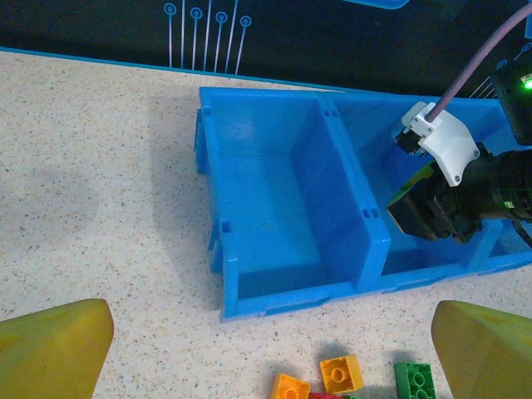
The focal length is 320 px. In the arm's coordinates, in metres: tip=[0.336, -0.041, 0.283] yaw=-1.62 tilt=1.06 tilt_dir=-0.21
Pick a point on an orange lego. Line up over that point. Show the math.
Orange lego: pixel (341, 371)
Spot straight below the gripper: (198, 378)
Offset right in the image: about 0.142 m
Offset up in the image: about 0.008 m
Image right, in the arm's axes = (cos(yaw), sin(yaw)) = (cos(-1.62), sin(-1.62)) = (-0.049, -0.999)
Image up, in the arm's axes = (-sin(yaw), cos(yaw)) = (0.999, -0.049)
Move = offset right * image right + offset up * image up = 0.142 * (-0.049, -0.999) + 0.008 * (0.999, -0.049) = (0.001, -0.142) m
Goal = tip + move = (0.336, -0.041) + (0.001, -0.142) = (0.337, -0.183) m
Length of the move = sqrt(0.001^2 + (-0.142)^2) = 0.142 m
Lined up before the move (within 0.02 m)? 0.142 >= 0.02, so no
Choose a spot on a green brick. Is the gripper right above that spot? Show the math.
Green brick: pixel (414, 381)
Spot straight below the gripper: (198, 378)
Offset right in the image: about 0.225 m
Offset up in the image: about 0.000 m
Image right, in the arm's axes = (cos(yaw), sin(yaw)) = (cos(-1.62), sin(-1.62)) = (-0.049, -0.999)
Image up, in the arm's axes = (-sin(yaw), cos(yaw)) = (0.999, -0.049)
Move = offset right * image right + offset up * image up = 0.225 * (-0.049, -0.999) + 0.000 * (0.999, -0.049) = (-0.011, -0.225) m
Goal = tip + move = (0.336, -0.041) + (-0.011, -0.225) = (0.325, -0.266) m
Length of the move = sqrt((-0.011)^2 + (-0.225)^2) = 0.225 m
Lined up (within 0.02 m)? 0.225 >= 0.02, so no
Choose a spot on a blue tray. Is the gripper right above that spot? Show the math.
Blue tray: pixel (305, 168)
Spot straight below the gripper: (198, 378)
Offset right in the image: about 0.108 m
Offset up in the image: about 0.248 m
Image right, in the arm's axes = (cos(yaw), sin(yaw)) = (cos(-1.62), sin(-1.62)) = (-0.049, -0.999)
Image up, in the arm's axes = (-sin(yaw), cos(yaw)) = (0.999, -0.049)
Move = offset right * image right + offset up * image up = 0.108 * (-0.049, -0.999) + 0.248 * (0.999, -0.049) = (0.242, -0.120) m
Goal = tip + move = (0.336, -0.041) + (0.242, -0.120) = (0.578, -0.161) m
Length of the move = sqrt(0.242^2 + (-0.120)^2) = 0.270 m
Lined up (within 0.02 m)? 0.270 >= 0.02, so no
